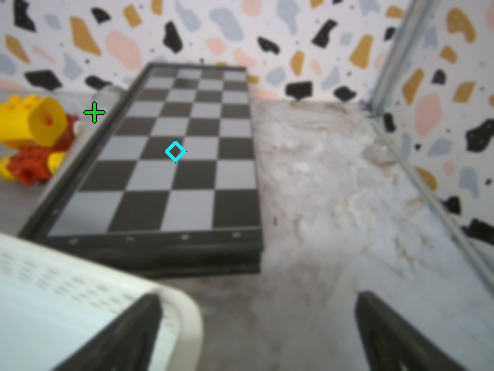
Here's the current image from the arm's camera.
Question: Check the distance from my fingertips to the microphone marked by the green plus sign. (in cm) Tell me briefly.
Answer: Distance is 30.5 centimetres.

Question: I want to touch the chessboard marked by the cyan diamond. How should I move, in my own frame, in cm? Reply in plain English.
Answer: To get to the chessboard marked by the cyan diamond: 9.2 centimetres to the left, 1.8 centimetres up and 15.3 centimetres forward.

